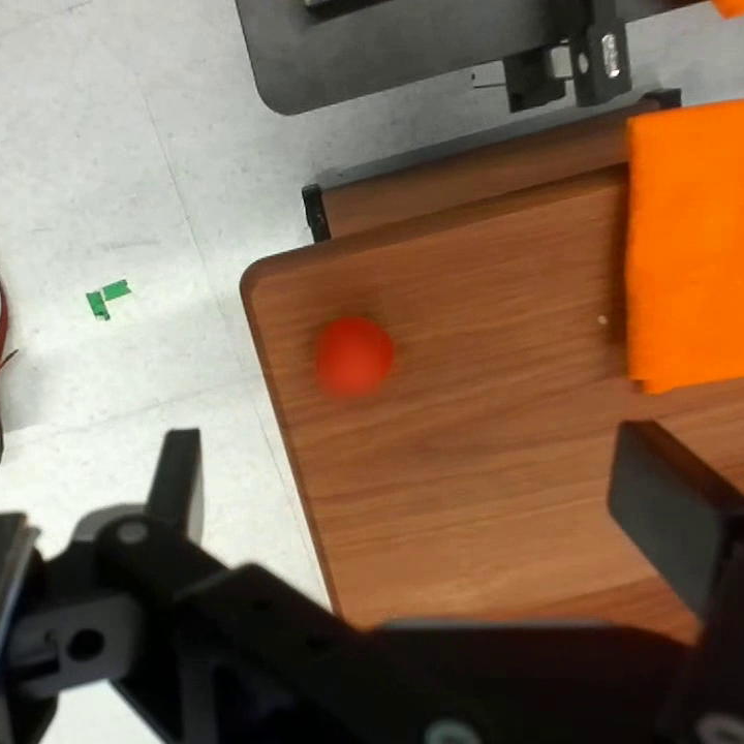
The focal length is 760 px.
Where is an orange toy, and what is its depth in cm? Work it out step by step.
Position in the image: (353, 355)
Endpoints: (312, 356), (395, 356)
Size in the image = 395 - 312 = 83 px
Actual size ≈ 4.5 cm
Depth = focal length * actual size / size in the image = 760 * 4.5 / 83 = 41.2 cm
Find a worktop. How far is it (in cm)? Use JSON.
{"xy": [483, 433], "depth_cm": 45.0}
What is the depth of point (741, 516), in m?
0.12
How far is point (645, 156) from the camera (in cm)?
37.7
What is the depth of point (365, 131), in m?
1.08
